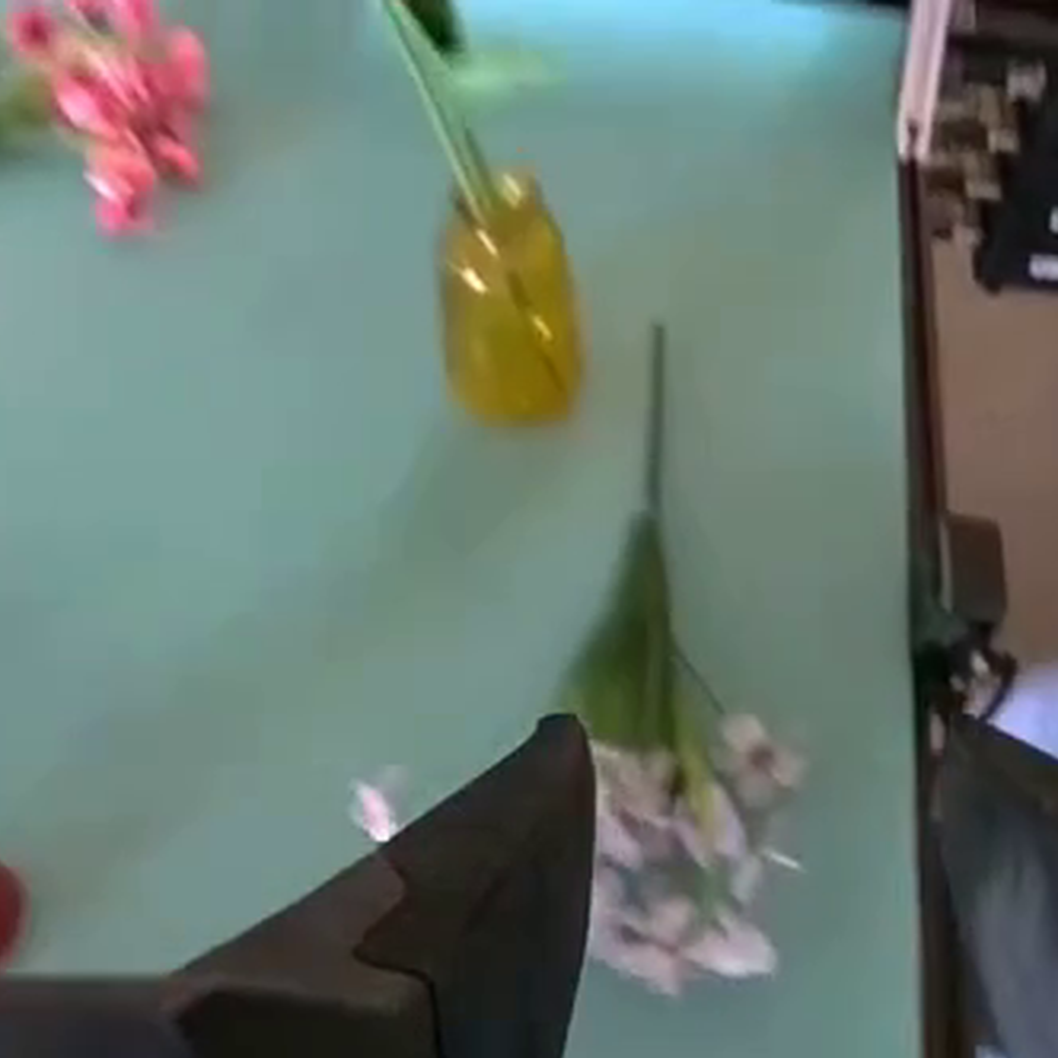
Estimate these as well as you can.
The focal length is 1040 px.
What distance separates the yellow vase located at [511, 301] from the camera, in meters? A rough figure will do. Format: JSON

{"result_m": 0.43}

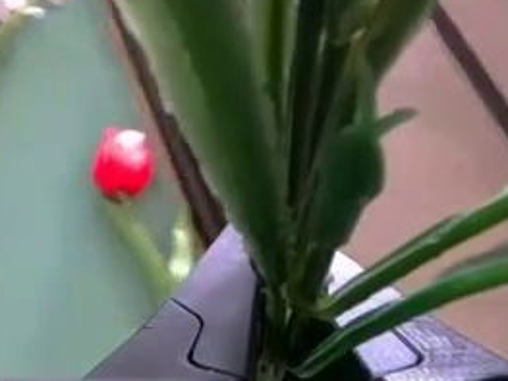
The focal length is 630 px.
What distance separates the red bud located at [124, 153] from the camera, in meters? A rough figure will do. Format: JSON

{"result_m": 0.39}

